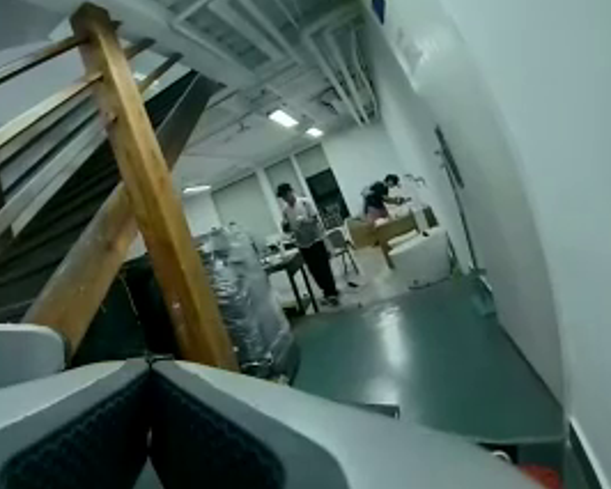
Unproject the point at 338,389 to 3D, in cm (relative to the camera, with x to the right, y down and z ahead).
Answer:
(22.5, 83.7, 211.9)

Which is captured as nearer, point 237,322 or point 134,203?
point 134,203

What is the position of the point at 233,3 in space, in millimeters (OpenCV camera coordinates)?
(-351, -1545, 1904)

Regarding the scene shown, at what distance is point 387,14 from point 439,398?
1832 millimetres

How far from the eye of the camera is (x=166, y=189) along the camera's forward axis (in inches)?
54.80

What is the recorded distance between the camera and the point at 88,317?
100.6cm

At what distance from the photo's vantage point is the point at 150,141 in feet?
4.512

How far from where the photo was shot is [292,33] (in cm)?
280.2

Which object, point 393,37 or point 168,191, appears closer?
point 168,191

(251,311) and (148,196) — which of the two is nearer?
(148,196)

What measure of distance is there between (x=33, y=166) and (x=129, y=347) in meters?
1.742

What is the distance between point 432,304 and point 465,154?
1.678 m

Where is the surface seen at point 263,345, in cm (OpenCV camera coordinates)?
(-22.5, 59.4, 207.5)

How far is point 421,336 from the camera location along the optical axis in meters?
2.498

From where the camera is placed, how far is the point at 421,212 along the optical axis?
524.3cm

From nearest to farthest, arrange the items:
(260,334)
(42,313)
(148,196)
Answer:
(42,313)
(148,196)
(260,334)

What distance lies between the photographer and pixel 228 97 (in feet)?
11.199

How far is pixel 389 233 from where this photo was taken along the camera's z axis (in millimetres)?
5506

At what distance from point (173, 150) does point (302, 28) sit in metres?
1.569

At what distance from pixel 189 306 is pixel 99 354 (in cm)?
60.4

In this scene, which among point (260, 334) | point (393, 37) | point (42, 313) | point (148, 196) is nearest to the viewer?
point (42, 313)

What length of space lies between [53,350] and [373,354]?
8.260 ft

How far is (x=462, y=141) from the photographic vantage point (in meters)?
1.563
